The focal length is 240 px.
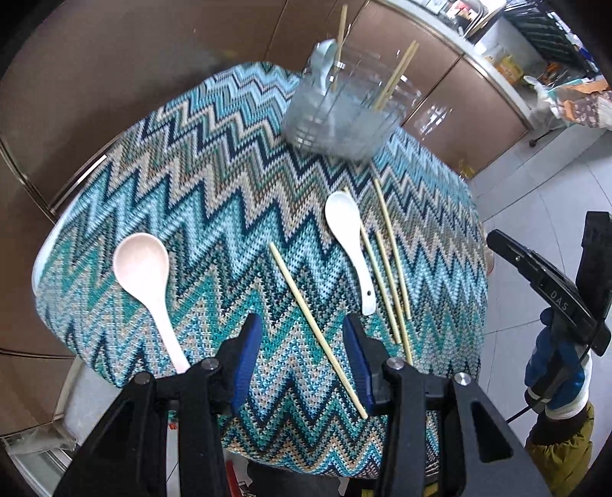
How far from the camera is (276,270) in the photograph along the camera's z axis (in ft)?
0.701

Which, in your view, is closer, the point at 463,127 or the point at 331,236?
the point at 331,236

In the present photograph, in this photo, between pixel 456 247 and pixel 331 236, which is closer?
pixel 331 236

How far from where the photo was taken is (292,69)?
1.924 ft

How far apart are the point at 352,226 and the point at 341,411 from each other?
0.628ft

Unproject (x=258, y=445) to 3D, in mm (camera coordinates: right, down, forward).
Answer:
(-37, 159, 148)

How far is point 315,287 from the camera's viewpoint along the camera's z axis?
221 millimetres

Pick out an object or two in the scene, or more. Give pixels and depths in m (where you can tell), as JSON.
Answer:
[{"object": "white spoon", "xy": [350, 245], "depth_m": 0.245}, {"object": "pink spoon", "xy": [147, 283], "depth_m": 0.160}, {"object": "clear utensil holder", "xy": [340, 115]}, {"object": "round table", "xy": [44, 263]}]

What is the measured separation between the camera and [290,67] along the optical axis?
565 millimetres

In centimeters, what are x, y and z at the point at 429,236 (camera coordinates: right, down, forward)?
(18.8, -3.1, 31.2)

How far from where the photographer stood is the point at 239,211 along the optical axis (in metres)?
0.223

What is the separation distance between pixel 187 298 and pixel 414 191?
35.4 cm

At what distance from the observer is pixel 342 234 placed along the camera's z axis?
246mm

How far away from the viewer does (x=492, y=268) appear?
0.720 meters

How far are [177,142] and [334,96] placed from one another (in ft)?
0.614

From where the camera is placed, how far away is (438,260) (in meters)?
0.301

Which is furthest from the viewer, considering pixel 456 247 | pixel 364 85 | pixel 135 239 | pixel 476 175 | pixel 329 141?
pixel 476 175

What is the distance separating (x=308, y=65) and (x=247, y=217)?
182 millimetres
